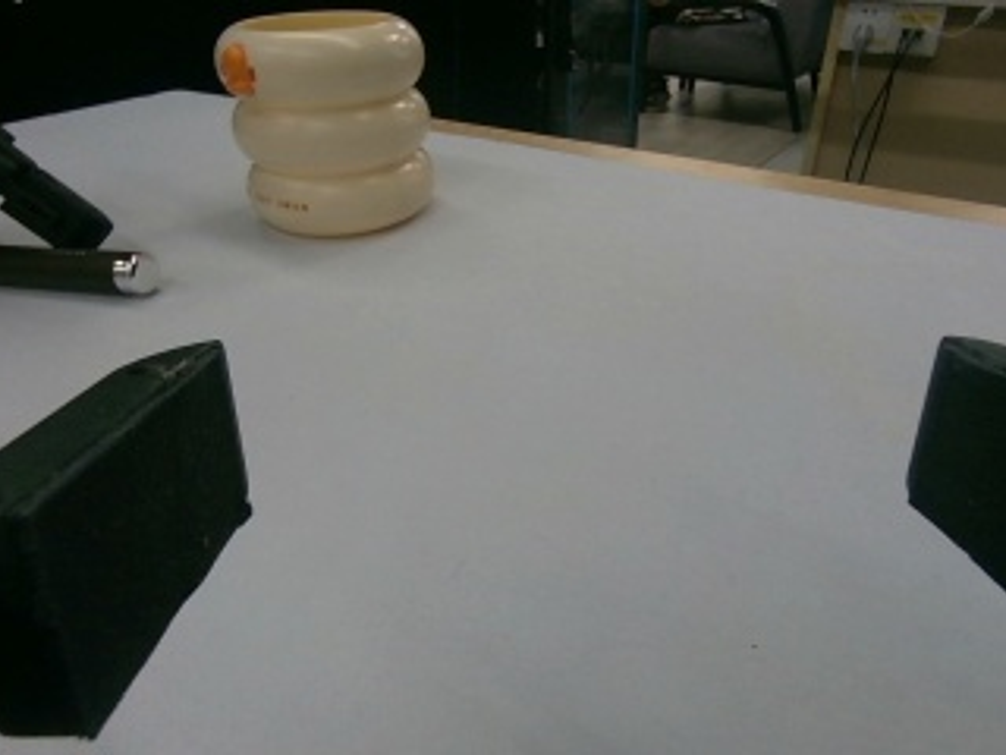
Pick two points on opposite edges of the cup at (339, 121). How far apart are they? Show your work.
Physical size ≈ 9.7 cm
Opposite edges: (234, 132), (428, 113)
Apparent size = sqrt((428 - 234)^2 + (132 - 113)^2) = 195 px
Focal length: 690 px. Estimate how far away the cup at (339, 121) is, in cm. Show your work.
Distance from the camera = focal length * physical size / apparent size = 690 * 9.7 / 195 = 34.3 cm
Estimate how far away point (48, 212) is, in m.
0.309
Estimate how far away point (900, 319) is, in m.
0.278
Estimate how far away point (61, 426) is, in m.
0.067
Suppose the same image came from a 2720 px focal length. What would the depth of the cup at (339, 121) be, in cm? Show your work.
Distance from the camera = focal length * physical size / apparent size = 2720 * 9.7 / 195 = 135.3 cm
